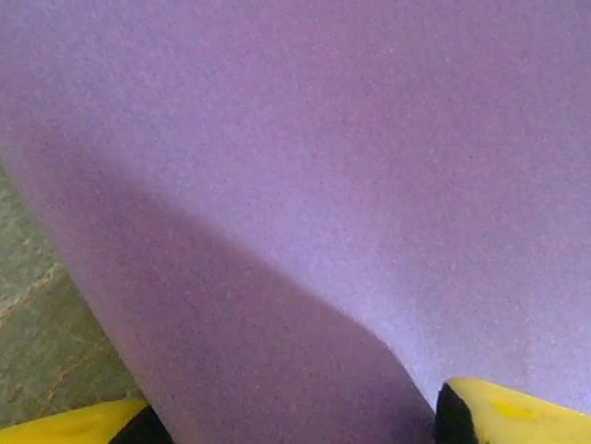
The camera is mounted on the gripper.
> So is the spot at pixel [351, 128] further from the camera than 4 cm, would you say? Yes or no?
yes
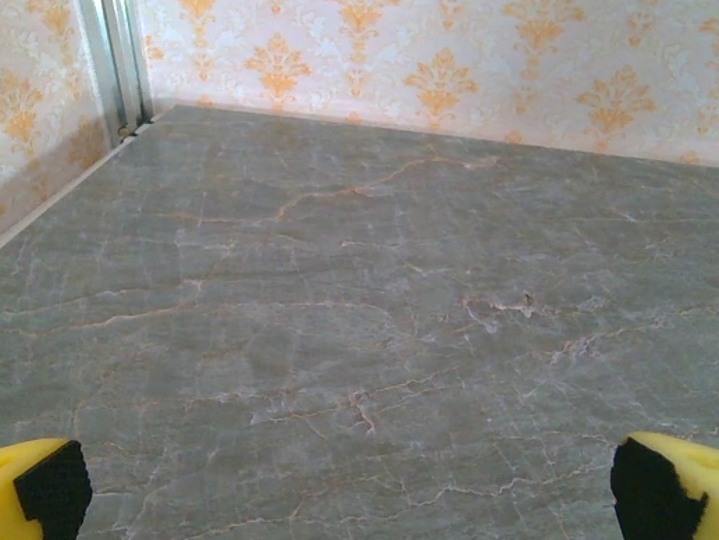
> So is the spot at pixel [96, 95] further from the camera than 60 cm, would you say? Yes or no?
no
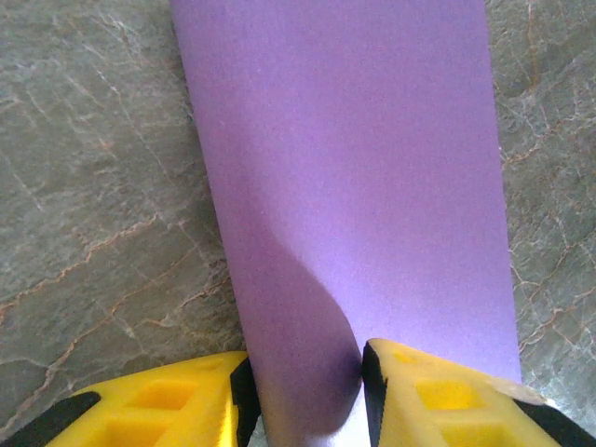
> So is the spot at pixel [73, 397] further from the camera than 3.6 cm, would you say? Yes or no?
yes
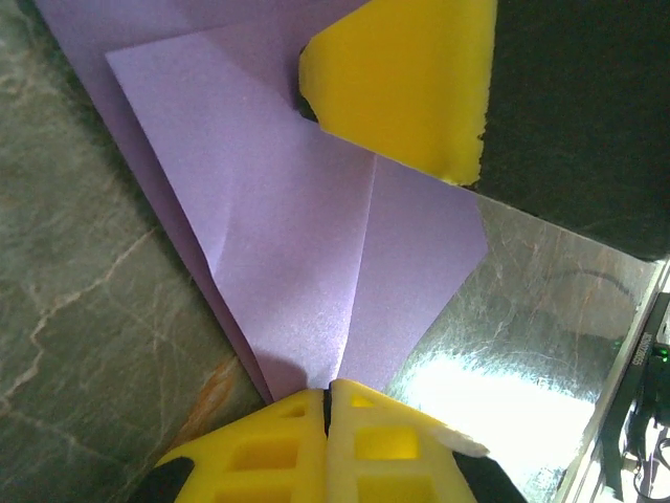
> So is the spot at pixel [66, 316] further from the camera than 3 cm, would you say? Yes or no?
yes
